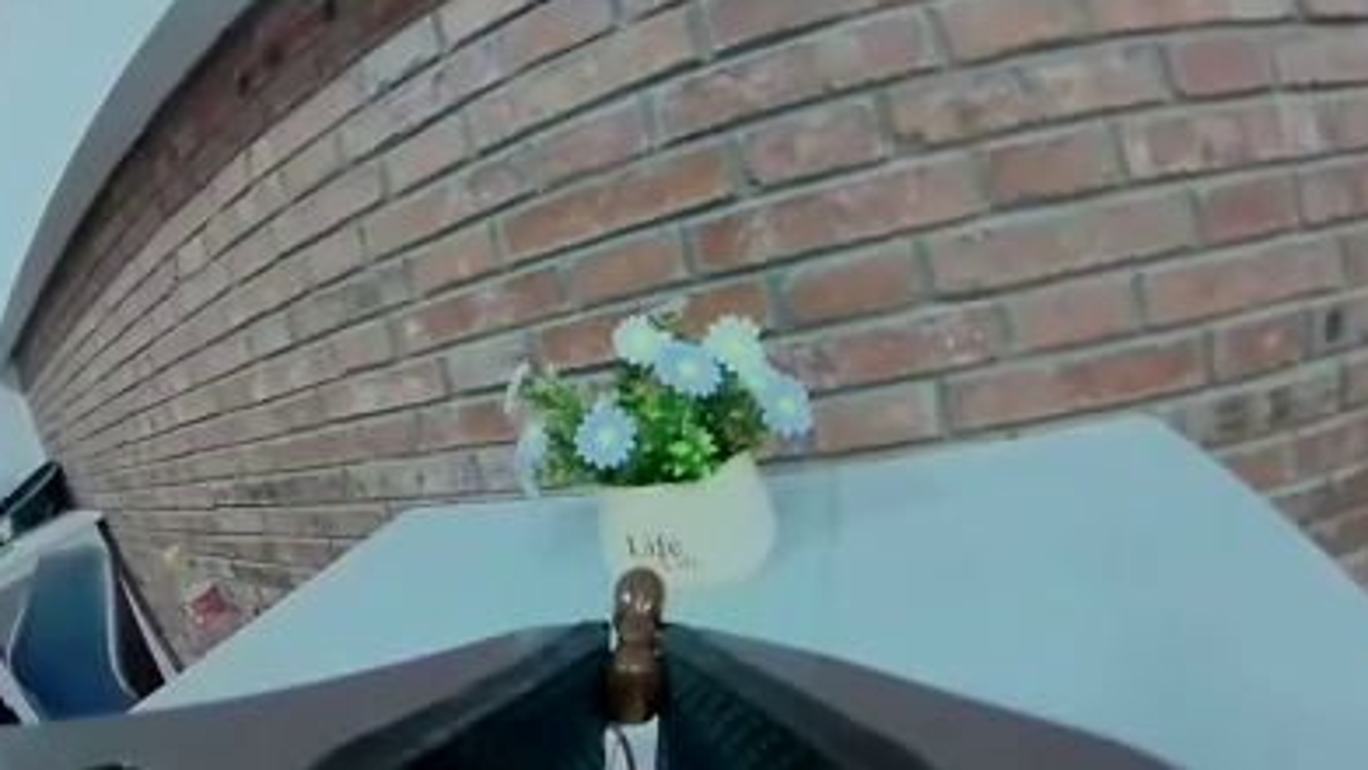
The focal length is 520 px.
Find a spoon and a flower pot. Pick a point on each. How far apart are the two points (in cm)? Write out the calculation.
Spoon: at (635, 628), depth: about 10.6 cm
Flower pot: at (680, 516), depth: about 32.4 cm
Difference in the image plane: about 4.6 cm
Depth difference = 32.4 - 10.6 = 21.8 cm
Total distance = sqrt(difference in the image plane^2 + depth difference^2) = sqrt(4.6^2 + 21.8^2) = 22.3 cm
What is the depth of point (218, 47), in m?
0.58
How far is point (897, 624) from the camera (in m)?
0.26
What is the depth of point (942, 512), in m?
0.34
